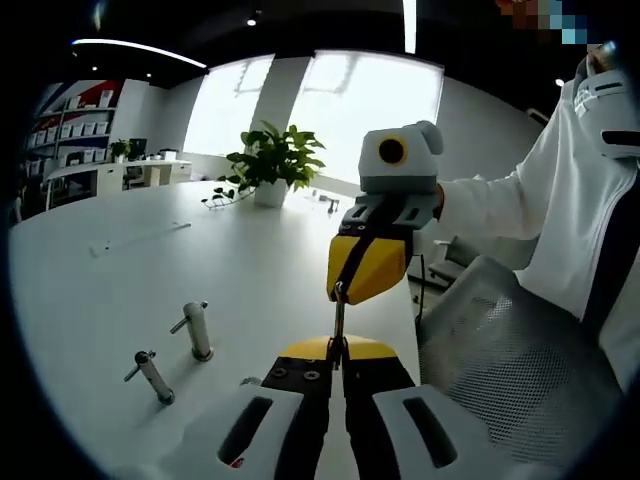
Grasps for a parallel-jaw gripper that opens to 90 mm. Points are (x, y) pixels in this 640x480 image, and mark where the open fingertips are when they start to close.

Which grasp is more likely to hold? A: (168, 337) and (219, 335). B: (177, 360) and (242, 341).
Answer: A

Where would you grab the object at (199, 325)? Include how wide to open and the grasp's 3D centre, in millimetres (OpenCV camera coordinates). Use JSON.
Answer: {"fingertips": [[172, 335], [216, 332]], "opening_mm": 47, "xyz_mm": [-135, 87, 158]}

